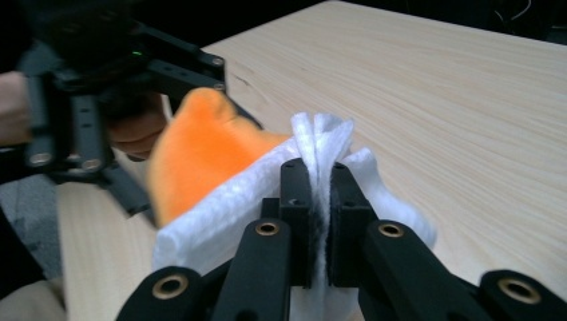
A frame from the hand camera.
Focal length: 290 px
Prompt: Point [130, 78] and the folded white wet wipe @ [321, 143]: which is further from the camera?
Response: point [130, 78]

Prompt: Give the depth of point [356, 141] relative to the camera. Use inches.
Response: 11.7

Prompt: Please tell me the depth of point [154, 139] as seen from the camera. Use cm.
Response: 21.6

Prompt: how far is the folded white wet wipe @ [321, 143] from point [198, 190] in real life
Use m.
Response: 0.054

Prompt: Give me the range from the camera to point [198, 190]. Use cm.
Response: 12.1

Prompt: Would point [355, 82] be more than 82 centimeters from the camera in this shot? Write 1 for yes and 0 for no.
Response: 0

